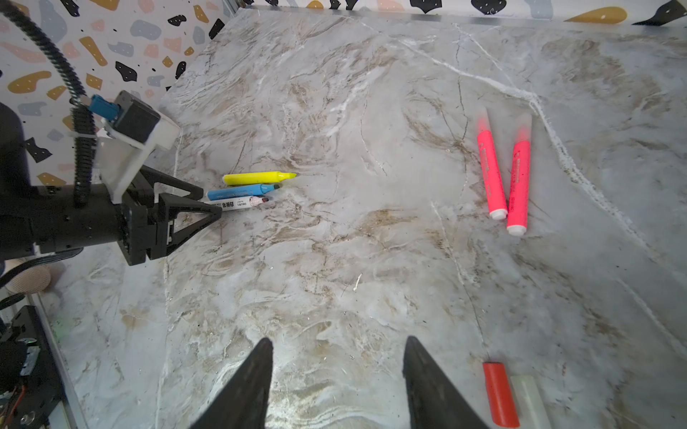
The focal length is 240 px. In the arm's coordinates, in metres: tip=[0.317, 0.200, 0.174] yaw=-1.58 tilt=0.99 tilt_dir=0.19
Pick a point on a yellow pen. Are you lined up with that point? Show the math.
Yellow pen: pixel (270, 176)
Where the gripper would land if lowered vertically: (388, 352)
Offset right in the image ≈ -0.145 m
Offset up in the image ≈ 0.205 m
Image right, in the arm's axes = (cos(yaw), sin(yaw)) = (cos(-1.58), sin(-1.58)) = (-0.009, -1.000)
Image up, in the arm's axes = (-sin(yaw), cos(yaw)) = (1.000, -0.009)
Move = offset right × image right + offset up × image up = -0.145 × (-0.009, -1.000) + 0.205 × (1.000, -0.009) = (0.206, 0.143) m
Goal = tip + move = (0.317, 0.200) + (0.206, 0.143) = (0.523, 0.343) m
Distance to move = √(0.206² + 0.143²) = 0.251 m
Lined up (within 0.02 m)? 0.251 ≥ 0.02, so no
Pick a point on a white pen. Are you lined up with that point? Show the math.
White pen: pixel (237, 203)
Where the gripper would land if lowered vertically: (388, 352)
Offset right in the image ≈ -0.193 m
Offset up in the image ≈ 0.171 m
Image right, in the arm's axes = (cos(yaw), sin(yaw)) = (cos(-1.58), sin(-1.58)) = (-0.009, -1.000)
Image up, in the arm's axes = (-sin(yaw), cos(yaw)) = (1.000, -0.009)
Move = offset right × image right + offset up × image up = -0.193 × (-0.009, -1.000) + 0.171 × (1.000, -0.009) = (0.173, 0.191) m
Goal = tip + move = (0.317, 0.200) + (0.173, 0.191) = (0.490, 0.391) m
Distance to move = √(0.173² + 0.191²) = 0.258 m
Lined up (within 0.02 m)? 0.258 ≥ 0.02, so no
